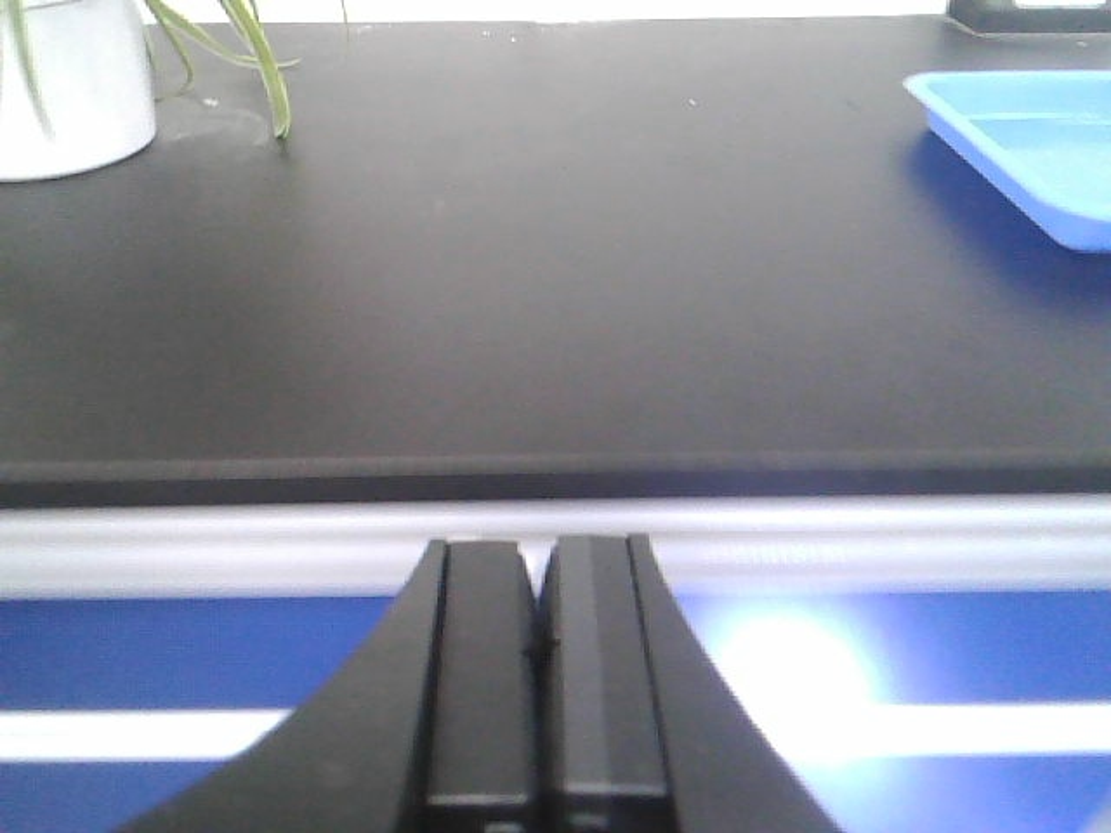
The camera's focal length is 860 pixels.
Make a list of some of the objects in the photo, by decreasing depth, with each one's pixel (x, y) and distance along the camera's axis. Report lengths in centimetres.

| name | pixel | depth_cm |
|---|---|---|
| blue plastic tray | [1040, 137] | 61.1 |
| white plant pot | [92, 68] | 54.1 |

